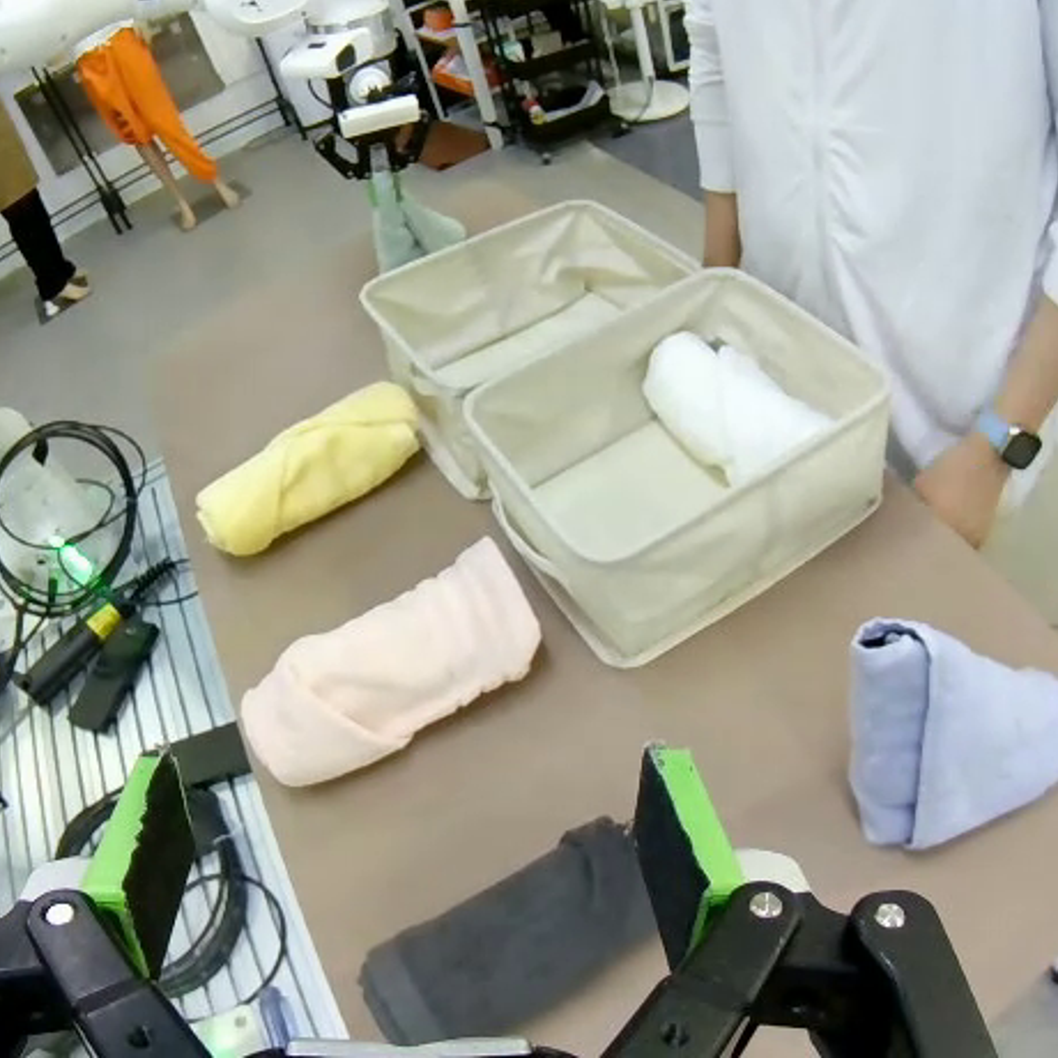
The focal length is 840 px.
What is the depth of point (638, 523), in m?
0.697
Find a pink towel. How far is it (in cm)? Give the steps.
Location: (343, 700)
Edges: (251, 748), (526, 598)
Apparent size = √((526 - 251)² + (748 - 598)²) = 313 px
Physical size ≈ 23.5 cm
Distance = focal length × physical size / apparent size = 840 × 23.5 / 313 = 63.1 cm
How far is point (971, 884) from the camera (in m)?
0.428
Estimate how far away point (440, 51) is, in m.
3.269
